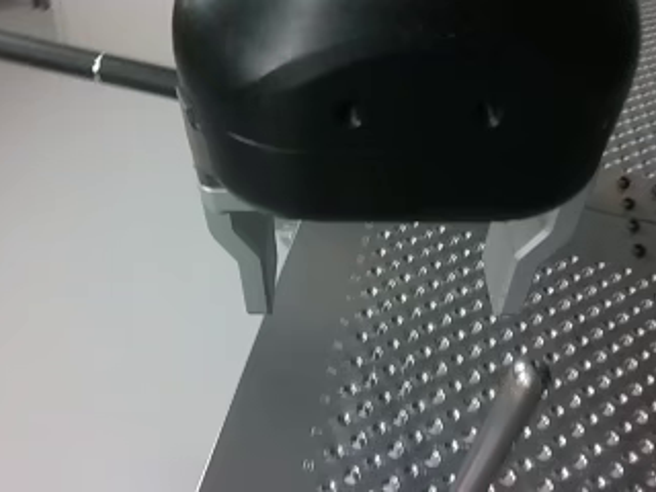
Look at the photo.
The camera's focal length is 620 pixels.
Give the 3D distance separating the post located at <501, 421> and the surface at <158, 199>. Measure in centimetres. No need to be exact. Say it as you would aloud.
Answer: Thirty-nine centimetres.
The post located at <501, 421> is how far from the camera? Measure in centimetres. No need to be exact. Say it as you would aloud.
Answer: Nineteen centimetres.
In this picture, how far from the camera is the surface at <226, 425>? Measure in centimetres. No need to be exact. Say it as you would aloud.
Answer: Thirty-three centimetres.
